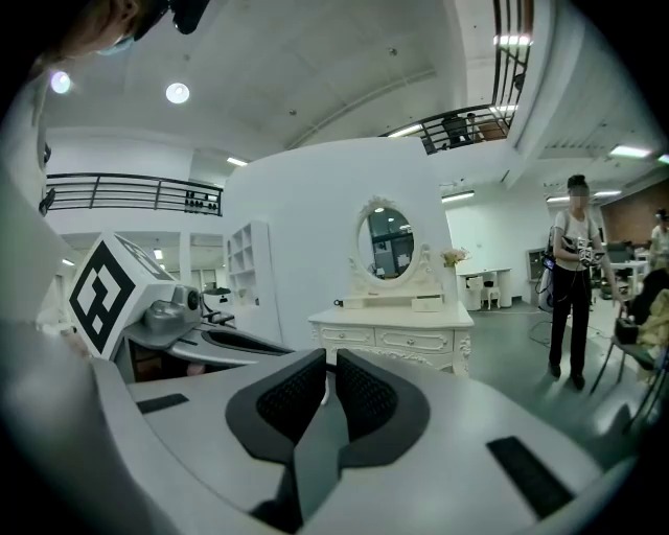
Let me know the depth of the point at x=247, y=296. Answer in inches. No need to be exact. Approximately 84 inches.
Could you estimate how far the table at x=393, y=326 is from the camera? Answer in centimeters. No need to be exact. Approximately 76 centimeters.
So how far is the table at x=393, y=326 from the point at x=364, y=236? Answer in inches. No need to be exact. Approximately 31 inches.
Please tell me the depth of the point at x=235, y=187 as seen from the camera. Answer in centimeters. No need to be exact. Approximately 263 centimeters.
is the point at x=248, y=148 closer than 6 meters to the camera Yes.
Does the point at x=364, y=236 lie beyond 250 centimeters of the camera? No.
